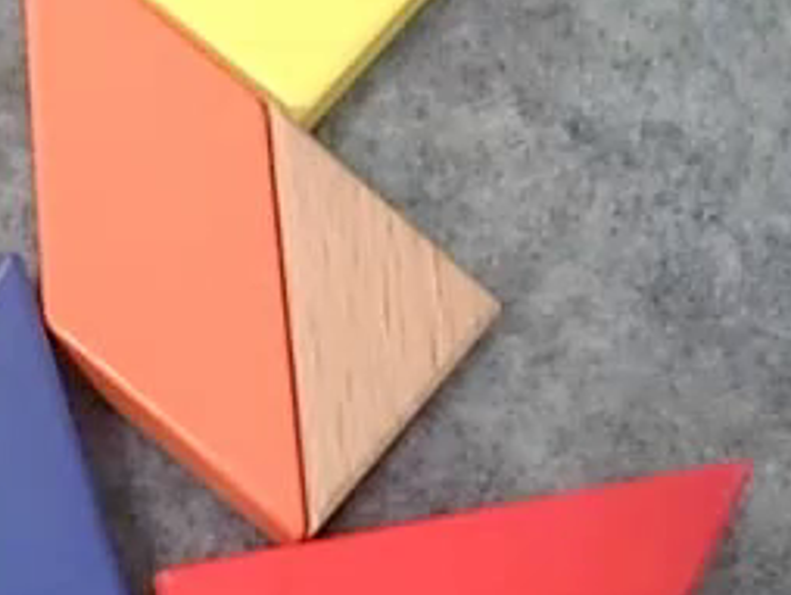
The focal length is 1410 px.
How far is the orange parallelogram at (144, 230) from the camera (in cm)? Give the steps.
True size ≈ 2.6 cm
Edge pixels: (37, 240), (276, 218)
Size in the image = √((276 − 37)² + (240 − 218)²) = 240 px
Depth = focal length × true size / size in the image = 1410 × 2.6 / 240 = 15.3 cm
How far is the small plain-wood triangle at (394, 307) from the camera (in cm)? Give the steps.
True size ≈ 2.3 cm
Edge pixels: (291, 317), (489, 298)
Size in the image = √((489 − 291)² + (317 − 298)²) = 199 px
Depth = focal length × true size / size in the image = 1410 × 2.3 / 199 = 16.3 cm
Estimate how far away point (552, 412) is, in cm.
16.3
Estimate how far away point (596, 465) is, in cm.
16.2
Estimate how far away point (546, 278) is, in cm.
16.7
